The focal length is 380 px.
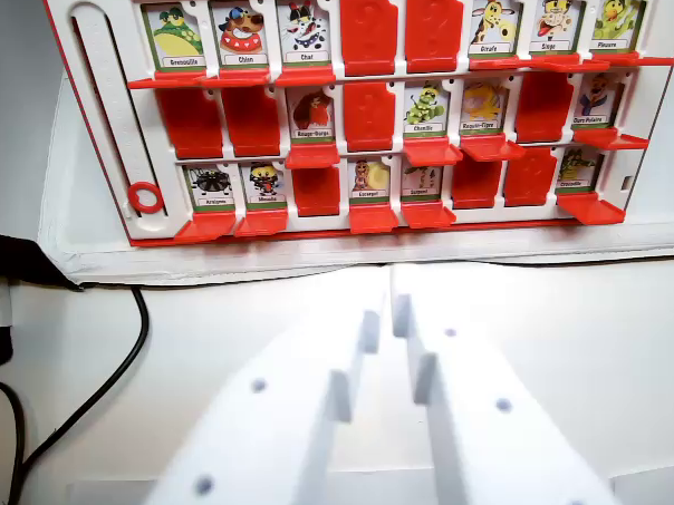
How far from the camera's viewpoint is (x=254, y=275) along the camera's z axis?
255 mm

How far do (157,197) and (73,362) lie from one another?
0.12 metres

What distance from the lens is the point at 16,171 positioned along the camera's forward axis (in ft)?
0.82

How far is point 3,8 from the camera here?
9.72 inches

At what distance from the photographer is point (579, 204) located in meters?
0.23

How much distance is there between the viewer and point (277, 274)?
0.26m

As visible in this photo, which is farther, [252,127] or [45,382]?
[45,382]

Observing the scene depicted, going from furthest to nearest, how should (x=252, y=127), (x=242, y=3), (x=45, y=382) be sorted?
(x=45, y=382) → (x=252, y=127) → (x=242, y=3)

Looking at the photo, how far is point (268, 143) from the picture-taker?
21.5 centimetres

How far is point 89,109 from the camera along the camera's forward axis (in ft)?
0.67

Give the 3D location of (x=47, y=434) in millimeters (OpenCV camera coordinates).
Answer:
(-174, 109, 240)

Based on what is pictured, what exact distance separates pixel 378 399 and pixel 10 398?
0.744 feet

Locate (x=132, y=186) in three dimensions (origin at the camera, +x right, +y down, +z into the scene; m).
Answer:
(-0.119, -0.039, 0.228)

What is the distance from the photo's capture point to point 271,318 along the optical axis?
25.5cm

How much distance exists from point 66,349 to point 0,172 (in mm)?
117

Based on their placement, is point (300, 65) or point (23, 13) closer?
point (300, 65)

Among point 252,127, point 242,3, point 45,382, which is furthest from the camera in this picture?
point 45,382

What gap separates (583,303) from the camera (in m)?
0.25

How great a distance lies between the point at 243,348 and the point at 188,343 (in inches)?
1.41

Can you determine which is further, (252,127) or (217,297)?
(217,297)

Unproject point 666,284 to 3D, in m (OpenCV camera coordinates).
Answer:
(0.222, 0.022, 0.256)

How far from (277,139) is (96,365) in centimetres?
18.1

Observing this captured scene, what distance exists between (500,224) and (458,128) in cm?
7.2
